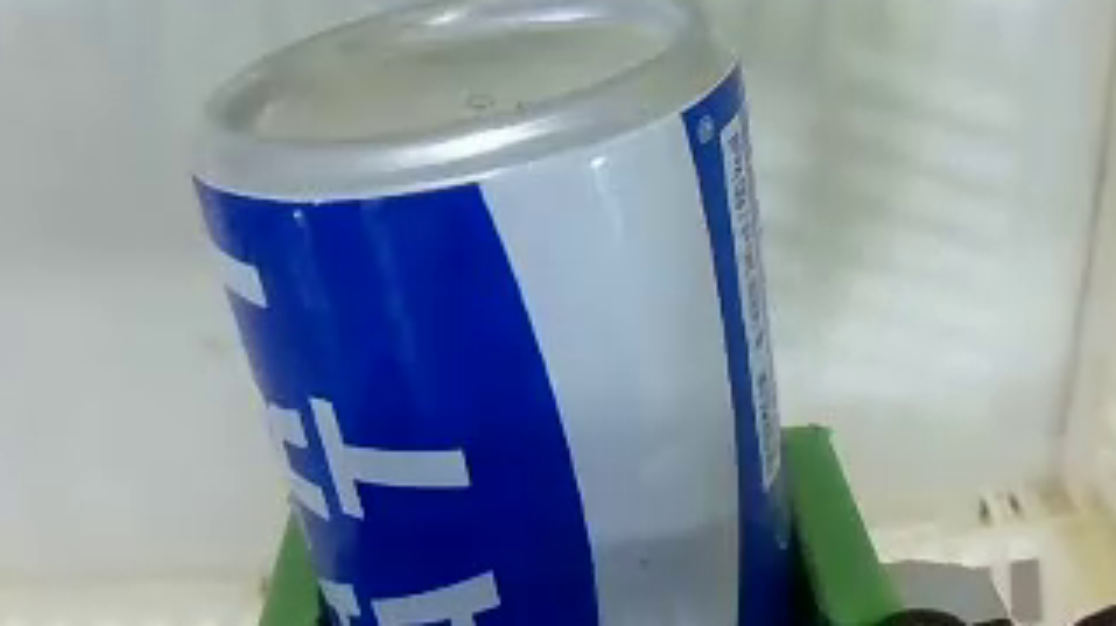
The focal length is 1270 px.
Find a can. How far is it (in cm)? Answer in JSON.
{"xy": [477, 208], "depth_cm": 9.7}
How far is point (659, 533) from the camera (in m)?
0.107
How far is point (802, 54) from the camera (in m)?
0.222
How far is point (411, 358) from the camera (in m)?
0.101
